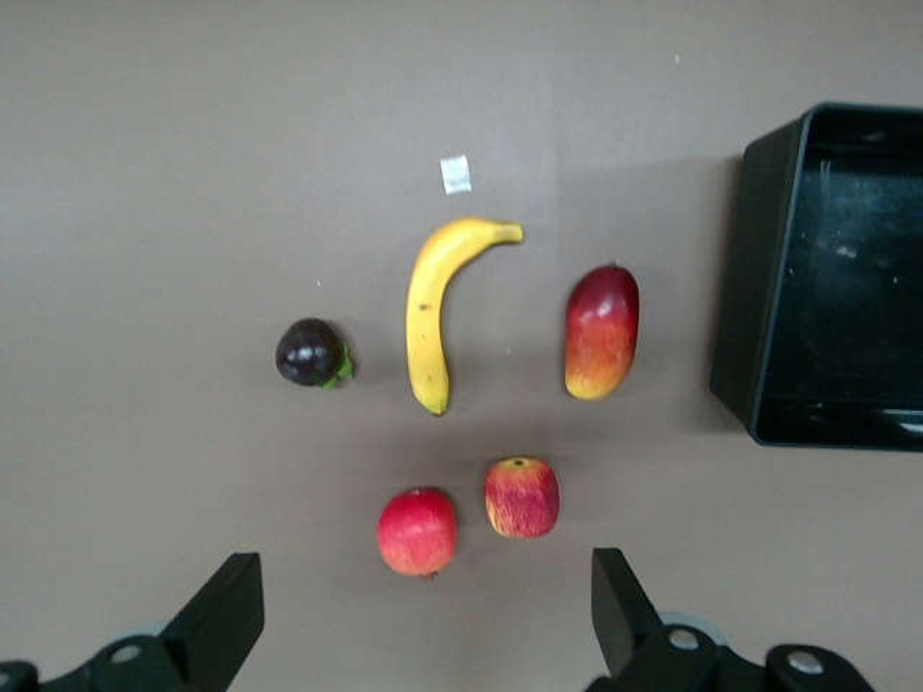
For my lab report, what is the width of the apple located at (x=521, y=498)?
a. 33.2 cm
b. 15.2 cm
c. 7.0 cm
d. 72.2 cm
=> c
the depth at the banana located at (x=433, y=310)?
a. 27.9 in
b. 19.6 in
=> b
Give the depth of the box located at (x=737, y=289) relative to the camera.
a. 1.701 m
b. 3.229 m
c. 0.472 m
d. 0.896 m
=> c
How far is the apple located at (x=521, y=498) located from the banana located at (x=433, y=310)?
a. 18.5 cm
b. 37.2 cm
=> a
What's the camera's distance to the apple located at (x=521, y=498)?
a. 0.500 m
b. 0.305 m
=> a
